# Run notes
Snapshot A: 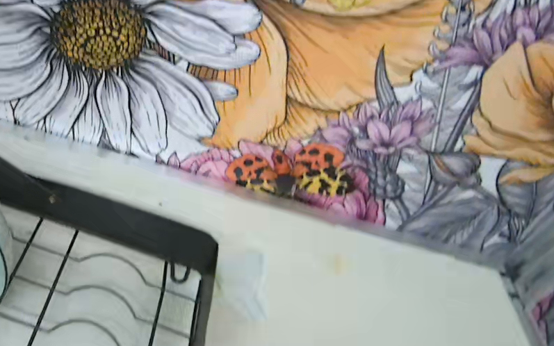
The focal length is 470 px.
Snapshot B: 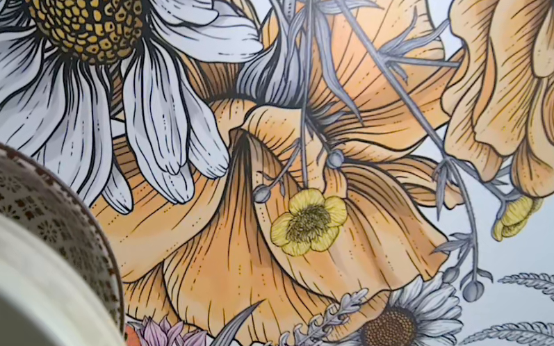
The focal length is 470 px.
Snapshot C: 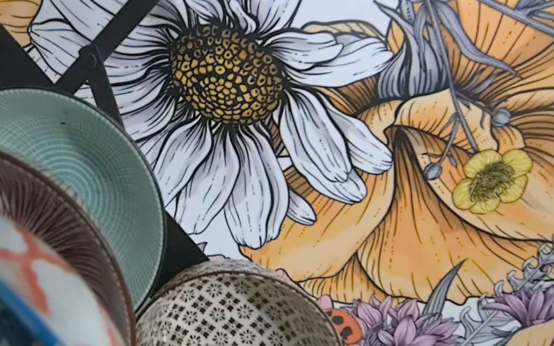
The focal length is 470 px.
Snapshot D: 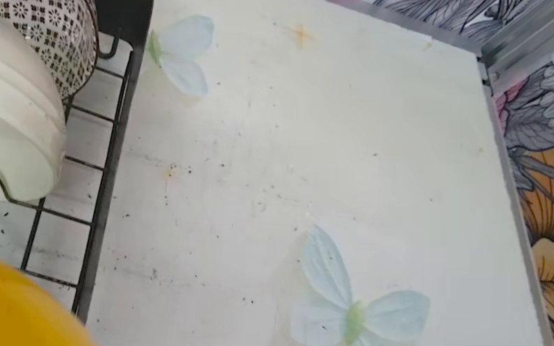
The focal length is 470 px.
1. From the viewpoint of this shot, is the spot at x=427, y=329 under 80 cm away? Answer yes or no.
yes
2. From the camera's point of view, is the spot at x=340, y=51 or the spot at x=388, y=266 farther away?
It would be the spot at x=340, y=51.
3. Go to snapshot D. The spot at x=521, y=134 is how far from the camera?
Somewhere near 58.8 cm.
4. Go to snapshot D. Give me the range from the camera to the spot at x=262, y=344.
I'd say 30.5 cm.
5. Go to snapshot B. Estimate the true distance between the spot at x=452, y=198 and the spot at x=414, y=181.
Best guess: 4.0 cm.
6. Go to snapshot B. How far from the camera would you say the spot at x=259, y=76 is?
It's roughly 36.7 cm from the lens.
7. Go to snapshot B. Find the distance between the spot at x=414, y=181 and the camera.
Maybe 44.1 cm.
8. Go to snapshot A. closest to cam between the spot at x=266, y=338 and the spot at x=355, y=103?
That's the spot at x=266, y=338.
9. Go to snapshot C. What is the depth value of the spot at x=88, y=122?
17.9 cm or so.
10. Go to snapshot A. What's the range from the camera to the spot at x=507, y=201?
Roughly 63.7 cm.
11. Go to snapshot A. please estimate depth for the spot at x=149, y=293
Looks like 39.9 cm.
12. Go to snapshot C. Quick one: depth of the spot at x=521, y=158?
I'd say 48.3 cm.
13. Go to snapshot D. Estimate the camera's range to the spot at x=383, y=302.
I'd estimate 36.7 cm.
